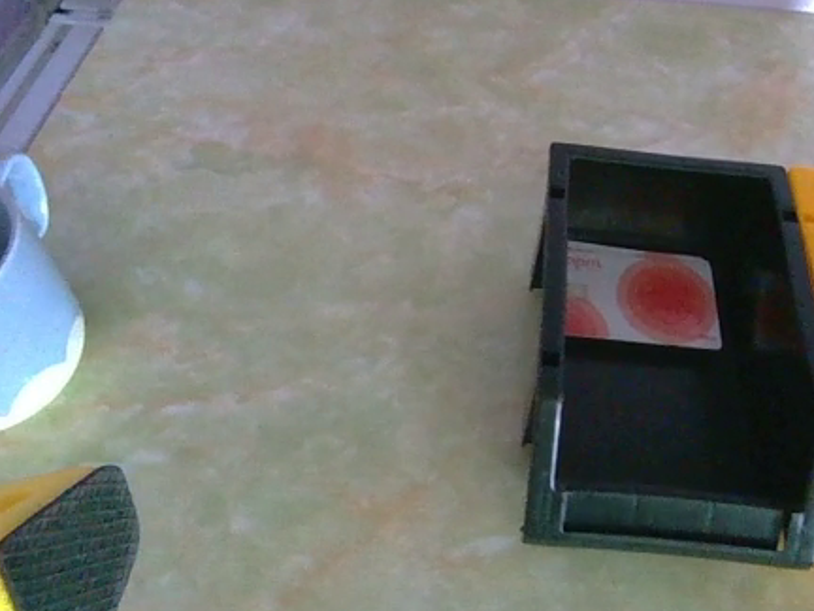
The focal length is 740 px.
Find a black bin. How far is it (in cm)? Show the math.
Pixel: (667, 447)
Opposite edges: (669, 551), (705, 160)
Span in pixels = √((705 − 669)² + (551 − 160)²) = 393 px
Real span ≈ 18.3 cm
Distance = focal length × real span / span in pixels = 740 × 18.3 / 393 = 34.5 cm
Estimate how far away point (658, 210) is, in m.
0.39
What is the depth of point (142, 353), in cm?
37.3
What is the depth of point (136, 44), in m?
0.53
